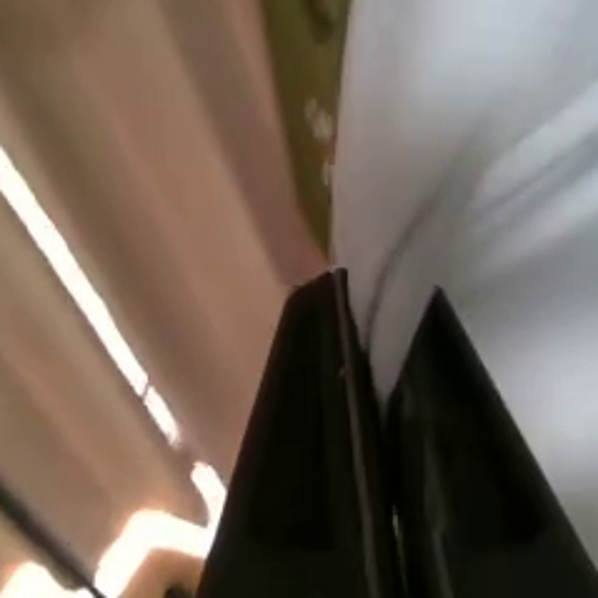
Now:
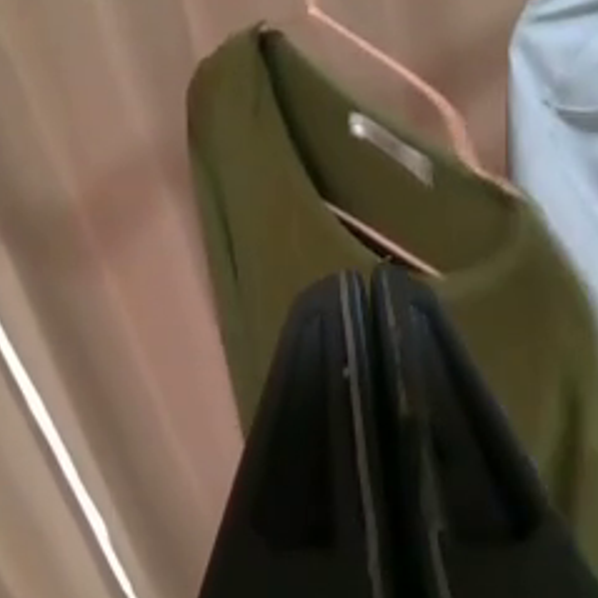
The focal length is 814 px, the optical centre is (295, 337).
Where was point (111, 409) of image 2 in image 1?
[101, 202]
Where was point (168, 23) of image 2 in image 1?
out of view
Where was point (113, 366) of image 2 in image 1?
[99, 158]
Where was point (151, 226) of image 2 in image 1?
out of view
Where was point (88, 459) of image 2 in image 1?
[84, 254]
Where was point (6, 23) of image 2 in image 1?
out of view
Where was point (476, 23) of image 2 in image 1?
out of view
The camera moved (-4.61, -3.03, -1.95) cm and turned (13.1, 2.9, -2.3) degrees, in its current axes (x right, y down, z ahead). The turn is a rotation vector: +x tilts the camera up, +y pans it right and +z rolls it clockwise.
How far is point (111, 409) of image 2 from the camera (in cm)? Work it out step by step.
Same point in image 1: (101, 202)
Lens distortion: small
Without the rotation = (101, 202) rotated by (-13.1, -2.9, 2.3) degrees = (61, 380)
Shift in x = 61 - 111 = -50 px
Pixels from centre = 61 - 295 = -234 px
Depth = (focal length * move right - pixels from centre * move ahead) / shift = (814 * (-4.61) - (-234) * (-1.95)) / (-50) = (-3752.54 - 456.3) / (-50) = -4208.84 / (-50) = 84.2 cm
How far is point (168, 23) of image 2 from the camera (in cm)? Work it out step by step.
Same point in image 1: out of view, so can't triangulate
Depth by eye: about 68.6 cm
